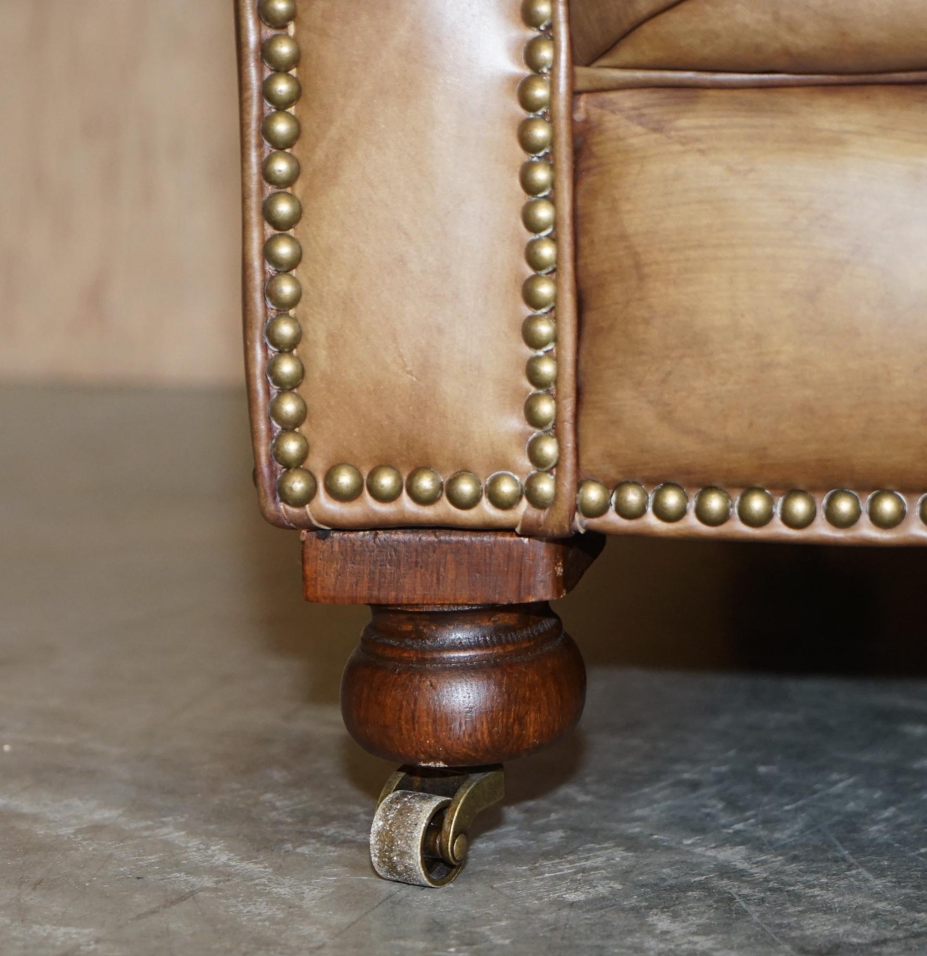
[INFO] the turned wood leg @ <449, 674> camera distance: 26.4 inches.
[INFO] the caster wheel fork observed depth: 27.0 inches.
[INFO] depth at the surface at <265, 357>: 26.1 inches.
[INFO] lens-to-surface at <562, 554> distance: 26.3 inches.
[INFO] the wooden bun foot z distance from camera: 26.3 inches.
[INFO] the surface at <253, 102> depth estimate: 25.7 inches.
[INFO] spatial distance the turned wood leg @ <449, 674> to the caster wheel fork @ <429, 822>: 2.1 inches.
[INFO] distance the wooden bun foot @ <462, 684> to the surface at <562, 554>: 2.1 inches.
